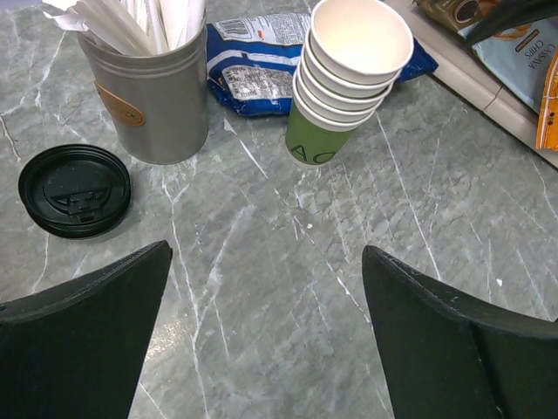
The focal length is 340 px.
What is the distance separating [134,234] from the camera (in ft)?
1.169

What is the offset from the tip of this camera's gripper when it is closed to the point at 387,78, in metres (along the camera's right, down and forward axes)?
(0.095, -0.126, 0.127)

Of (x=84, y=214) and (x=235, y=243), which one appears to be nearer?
(x=84, y=214)

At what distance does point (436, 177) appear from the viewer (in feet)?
1.504

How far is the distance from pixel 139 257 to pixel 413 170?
1.353 feet

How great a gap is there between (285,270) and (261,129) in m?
0.183

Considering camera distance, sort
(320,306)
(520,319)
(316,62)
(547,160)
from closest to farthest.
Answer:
(520,319) → (316,62) → (320,306) → (547,160)

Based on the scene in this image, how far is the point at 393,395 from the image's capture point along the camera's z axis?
4.27 inches

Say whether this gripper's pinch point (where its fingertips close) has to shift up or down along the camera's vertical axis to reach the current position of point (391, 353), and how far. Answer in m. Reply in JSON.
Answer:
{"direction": "down", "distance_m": 0.028}

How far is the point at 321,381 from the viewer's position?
33.3 cm

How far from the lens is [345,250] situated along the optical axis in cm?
39.3

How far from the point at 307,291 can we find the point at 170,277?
143 millimetres

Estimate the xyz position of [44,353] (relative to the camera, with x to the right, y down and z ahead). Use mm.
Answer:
(-49, 30, 71)

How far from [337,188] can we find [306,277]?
120mm

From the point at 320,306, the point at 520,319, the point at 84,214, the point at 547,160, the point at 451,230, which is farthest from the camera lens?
the point at 547,160

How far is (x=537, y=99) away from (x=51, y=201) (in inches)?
25.33

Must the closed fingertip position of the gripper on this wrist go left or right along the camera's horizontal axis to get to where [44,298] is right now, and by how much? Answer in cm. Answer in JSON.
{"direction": "left", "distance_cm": 5.2}

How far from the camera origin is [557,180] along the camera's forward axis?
498mm

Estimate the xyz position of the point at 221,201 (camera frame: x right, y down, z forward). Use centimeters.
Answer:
(-6.5, -1.2, 38.9)

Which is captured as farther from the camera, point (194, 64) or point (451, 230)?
point (451, 230)

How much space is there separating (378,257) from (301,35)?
0.436 metres

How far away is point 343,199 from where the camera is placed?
0.419m

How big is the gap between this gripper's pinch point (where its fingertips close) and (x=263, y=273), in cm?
22.1

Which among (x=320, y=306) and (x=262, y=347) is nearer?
(x=262, y=347)

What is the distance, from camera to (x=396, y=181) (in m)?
0.444

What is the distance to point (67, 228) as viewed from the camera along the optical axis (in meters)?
0.315

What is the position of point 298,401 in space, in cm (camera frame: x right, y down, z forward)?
(2.0, 18.0, 32.3)
